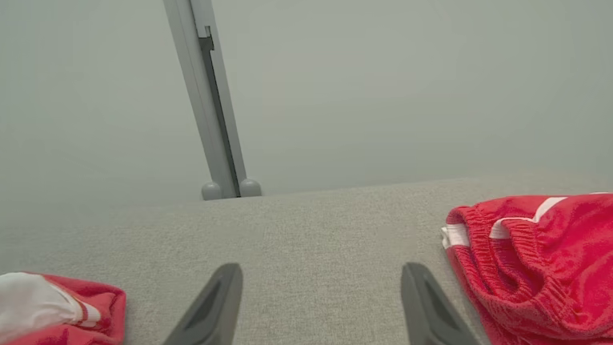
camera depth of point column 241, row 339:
23.3 cm
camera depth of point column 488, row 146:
74.3 cm
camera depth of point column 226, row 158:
77.0 cm
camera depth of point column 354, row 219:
36.5 cm
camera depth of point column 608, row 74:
68.6 cm
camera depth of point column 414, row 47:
67.1 cm
